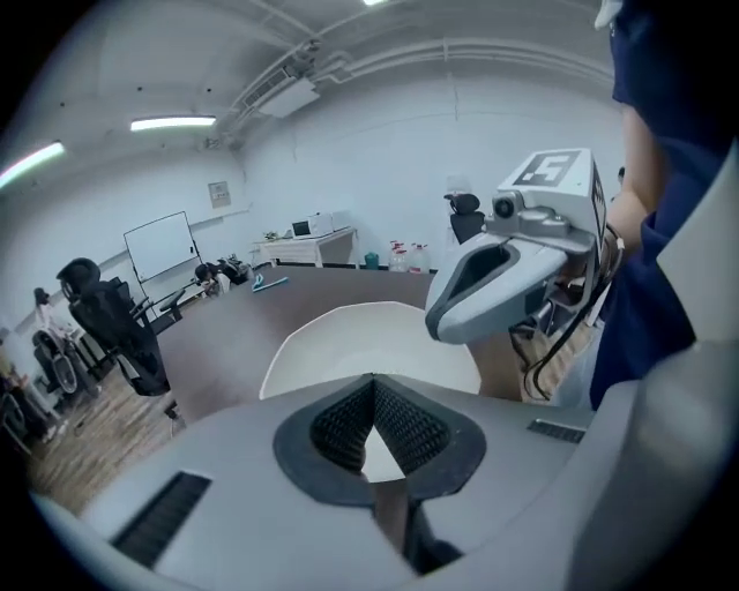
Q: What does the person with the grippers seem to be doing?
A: They seem to be using hand-held grippers to handle a pale bowl-like container at a table.
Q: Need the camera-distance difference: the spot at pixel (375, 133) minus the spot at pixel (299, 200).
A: -3.2 ft
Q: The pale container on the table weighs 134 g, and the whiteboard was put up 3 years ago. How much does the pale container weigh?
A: 134 g
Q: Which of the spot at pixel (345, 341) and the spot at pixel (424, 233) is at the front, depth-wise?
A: the spot at pixel (345, 341)
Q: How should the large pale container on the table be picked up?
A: Grip its rim gently and keep it level
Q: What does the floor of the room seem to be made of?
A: Wood or wood-look planks
